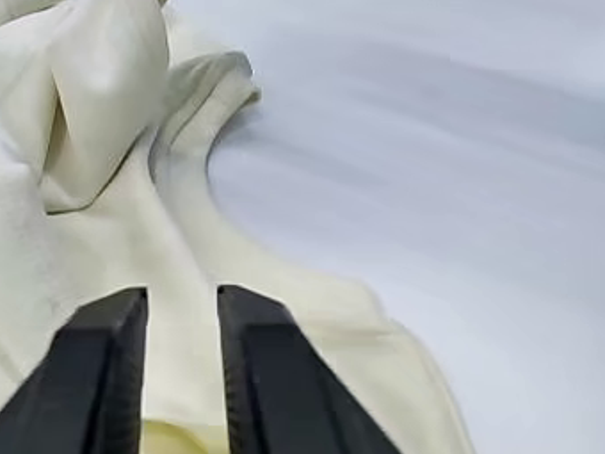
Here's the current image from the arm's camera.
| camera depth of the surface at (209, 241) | 19.5 centimeters |
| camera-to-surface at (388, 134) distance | 28.3 centimeters |
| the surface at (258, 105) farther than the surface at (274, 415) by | 22.4 centimeters |
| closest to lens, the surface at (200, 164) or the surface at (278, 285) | The surface at (278, 285) |
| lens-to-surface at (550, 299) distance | 21.0 centimeters |
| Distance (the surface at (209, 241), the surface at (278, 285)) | 3.2 centimeters |
